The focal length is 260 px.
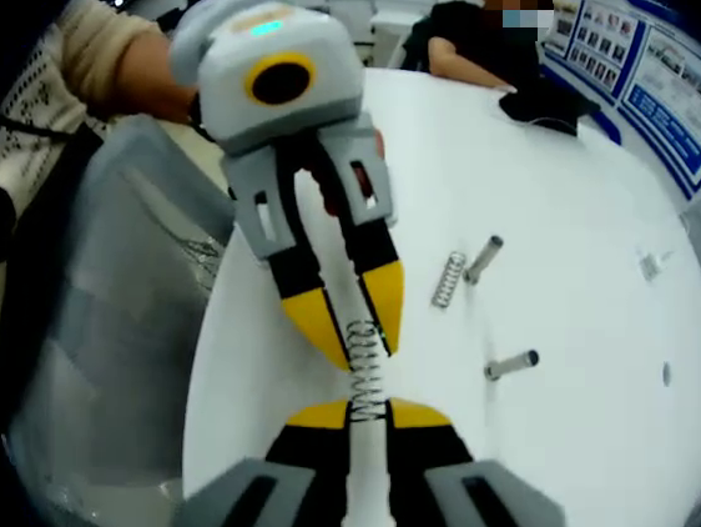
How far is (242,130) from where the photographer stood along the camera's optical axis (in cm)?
10.3

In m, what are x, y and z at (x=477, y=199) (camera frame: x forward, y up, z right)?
(0.270, 0.076, 0.144)

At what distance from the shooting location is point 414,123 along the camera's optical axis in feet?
1.17

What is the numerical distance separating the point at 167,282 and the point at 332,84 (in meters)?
0.25

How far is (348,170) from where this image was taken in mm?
126

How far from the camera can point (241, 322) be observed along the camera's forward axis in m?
0.20

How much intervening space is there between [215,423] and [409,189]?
0.971 ft

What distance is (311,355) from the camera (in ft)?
0.63

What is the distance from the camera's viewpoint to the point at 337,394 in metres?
0.17

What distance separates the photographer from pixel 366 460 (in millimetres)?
148

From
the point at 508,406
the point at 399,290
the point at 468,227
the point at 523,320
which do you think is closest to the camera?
the point at 399,290

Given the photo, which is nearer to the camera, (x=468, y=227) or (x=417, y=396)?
(x=417, y=396)

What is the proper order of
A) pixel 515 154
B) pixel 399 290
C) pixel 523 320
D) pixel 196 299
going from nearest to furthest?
pixel 399 290 → pixel 523 320 → pixel 196 299 → pixel 515 154

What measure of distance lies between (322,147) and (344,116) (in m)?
0.02

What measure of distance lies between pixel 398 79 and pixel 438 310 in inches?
20.37

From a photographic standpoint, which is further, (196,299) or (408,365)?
(196,299)

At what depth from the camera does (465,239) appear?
242 mm

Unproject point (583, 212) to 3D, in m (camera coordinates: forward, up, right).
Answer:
(0.267, 0.081, 0.338)

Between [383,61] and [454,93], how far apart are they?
88.30 inches

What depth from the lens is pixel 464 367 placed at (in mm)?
180

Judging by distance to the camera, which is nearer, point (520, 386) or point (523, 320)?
point (520, 386)

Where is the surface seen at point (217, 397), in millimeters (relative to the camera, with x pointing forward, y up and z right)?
(172, -106, -109)

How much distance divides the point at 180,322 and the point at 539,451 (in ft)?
1.23
